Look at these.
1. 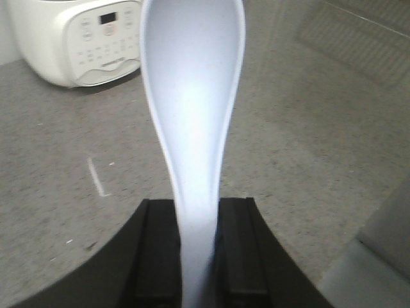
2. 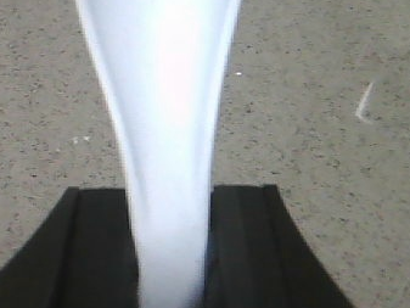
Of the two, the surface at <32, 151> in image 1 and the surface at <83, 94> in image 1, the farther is the surface at <83, 94> in image 1.
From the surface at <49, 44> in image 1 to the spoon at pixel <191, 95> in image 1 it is 0.45 metres.
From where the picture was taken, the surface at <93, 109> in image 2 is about 0.45 metres away.
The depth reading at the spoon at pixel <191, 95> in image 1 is 0.11 metres.
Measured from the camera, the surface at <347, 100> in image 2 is 0.47 metres away.
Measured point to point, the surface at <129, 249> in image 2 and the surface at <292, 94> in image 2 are 0.39 metres apart.
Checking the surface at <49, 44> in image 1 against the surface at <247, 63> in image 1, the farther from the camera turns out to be the surface at <247, 63> in image 1.
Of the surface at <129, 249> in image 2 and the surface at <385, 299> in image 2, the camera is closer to the surface at <129, 249> in image 2.
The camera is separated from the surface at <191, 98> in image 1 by 0.11 metres.
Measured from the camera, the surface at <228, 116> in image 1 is 0.11 metres away.
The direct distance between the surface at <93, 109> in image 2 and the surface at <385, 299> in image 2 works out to 0.23 metres.
